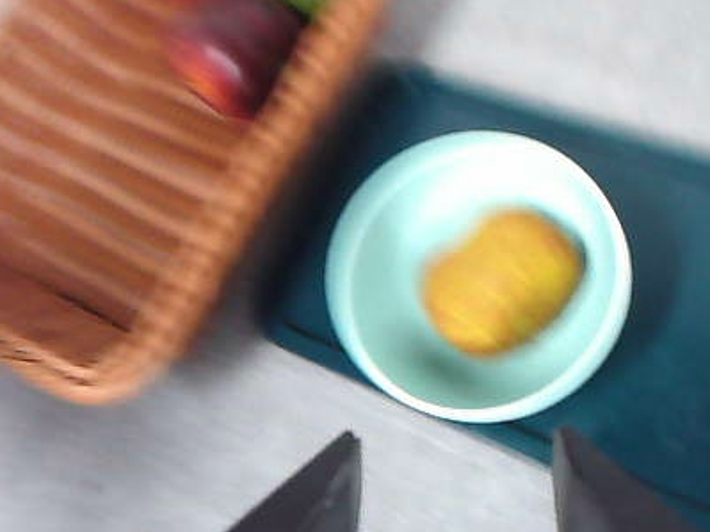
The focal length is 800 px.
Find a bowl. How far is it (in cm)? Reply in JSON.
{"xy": [417, 205], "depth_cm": 36.1}
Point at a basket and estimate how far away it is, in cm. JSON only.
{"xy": [73, 205], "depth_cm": 44.4}
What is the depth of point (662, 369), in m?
0.35
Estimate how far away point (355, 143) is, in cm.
42.7
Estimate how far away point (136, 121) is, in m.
0.45
